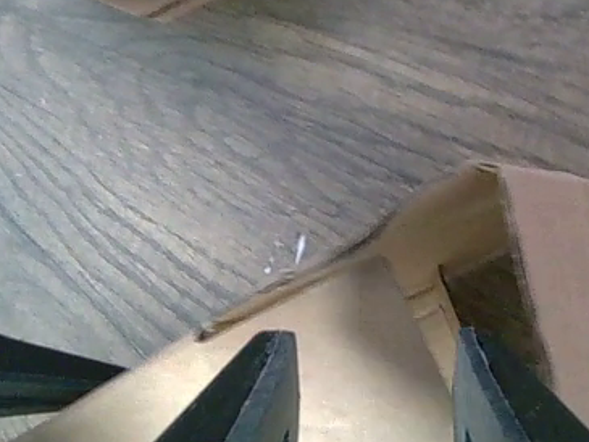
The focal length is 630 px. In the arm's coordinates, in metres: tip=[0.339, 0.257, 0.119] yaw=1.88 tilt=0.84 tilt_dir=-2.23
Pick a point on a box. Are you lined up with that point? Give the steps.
Box: pixel (373, 316)
Where the gripper would land if lowered straight down: (412, 360)
Error right in the picture ~ -0.006 m
Error up in the picture ~ 0.007 m
Picture right, in the arm's axes = (cos(yaw), sin(yaw)) = (cos(1.88), sin(1.88)) = (-0.304, 0.953)
Picture up, in the arm's axes = (-sin(yaw), cos(yaw)) = (-0.953, -0.304)
Move = error right * picture right + error up * picture up = -0.006 * (-0.304, 0.953) + 0.007 * (-0.953, -0.304) = (-0.005, -0.008) m
Goal = tip + move = (0.339, 0.257) + (-0.005, -0.008) = (0.334, 0.249) m
Distance to move = sqrt((-0.005)**2 + (-0.008)**2) = 0.009 m
Lined up (within 0.02 m)? 0.009 < 0.02, so yes
